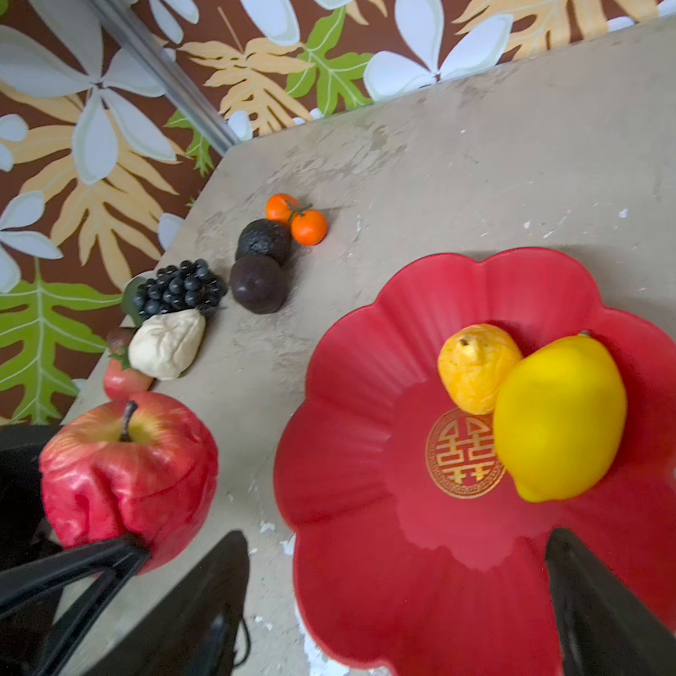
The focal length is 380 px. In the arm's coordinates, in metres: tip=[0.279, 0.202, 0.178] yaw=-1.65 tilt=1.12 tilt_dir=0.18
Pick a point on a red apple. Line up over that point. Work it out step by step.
Red apple: at (129, 463)
Spot straight below the gripper: (519, 582)
Error right in the image ≈ -0.121 m
Error up in the image ≈ 0.037 m
Image right, in the arm's axes = (cos(yaw), sin(yaw)) = (cos(-1.65), sin(-1.65)) = (-0.079, -0.997)
Image up, in the arm's axes = (-sin(yaw), cos(yaw)) = (0.997, -0.079)
Move = error right · image right + error up · image up = -0.121 · (-0.079, -0.997) + 0.037 · (0.997, -0.079) = (0.046, 0.118) m
Goal = tip + move = (0.279, 0.202) + (0.046, 0.118) = (0.325, 0.320) m
Distance to move = √(0.046² + 0.118²) = 0.127 m
Lined up already (within 0.02 m)? 0.127 ≥ 0.02, so no
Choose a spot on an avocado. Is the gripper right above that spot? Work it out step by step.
Avocado: at (257, 275)
Spot straight below the gripper: (519, 582)
Error right in the image ≈ -0.217 m
Error up in the image ≈ 0.266 m
Image right, in the arm's axes = (cos(yaw), sin(yaw)) = (cos(-1.65), sin(-1.65)) = (-0.079, -0.997)
Image up, in the arm's axes = (-sin(yaw), cos(yaw)) = (0.997, -0.079)
Move = error right · image right + error up · image up = -0.217 · (-0.079, -0.997) + 0.266 · (0.997, -0.079) = (0.282, 0.195) m
Goal = tip + move = (0.279, 0.202) + (0.282, 0.195) = (0.561, 0.397) m
Distance to move = √(0.282² + 0.195²) = 0.343 m
Lined up (within 0.02 m)? 0.343 ≥ 0.02, so no
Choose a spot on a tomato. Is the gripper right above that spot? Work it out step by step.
Tomato: at (310, 221)
Spot straight below the gripper: (519, 582)
Error right in the image ≈ -0.173 m
Error up in the image ≈ 0.342 m
Image right, in the arm's axes = (cos(yaw), sin(yaw)) = (cos(-1.65), sin(-1.65)) = (-0.079, -0.997)
Image up, in the arm's axes = (-sin(yaw), cos(yaw)) = (0.997, -0.079)
Move = error right · image right + error up · image up = -0.173 · (-0.079, -0.997) + 0.342 · (0.997, -0.079) = (0.355, 0.145) m
Goal = tip + move = (0.279, 0.202) + (0.355, 0.145) = (0.634, 0.347) m
Distance to move = √(0.355² + 0.145²) = 0.383 m
Lined up (within 0.02 m)? 0.383 ≥ 0.02, so no
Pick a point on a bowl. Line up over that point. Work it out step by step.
Bowl: at (418, 559)
Spot straight below the gripper: (519, 582)
Error right in the image ≈ -0.062 m
Error up in the image ≈ 0.013 m
Image right, in the arm's axes = (cos(yaw), sin(yaw)) = (cos(-1.65), sin(-1.65)) = (-0.079, -0.997)
Image up, in the arm's axes = (-sin(yaw), cos(yaw)) = (0.997, -0.079)
Move = error right · image right + error up · image up = -0.062 · (-0.079, -0.997) + 0.013 · (0.997, -0.079) = (0.018, 0.061) m
Goal = tip + move = (0.279, 0.202) + (0.018, 0.061) = (0.297, 0.263) m
Distance to move = √(0.018² + 0.061²) = 0.064 m
Lined up already (within 0.02 m)? 0.064 ≥ 0.02, so no
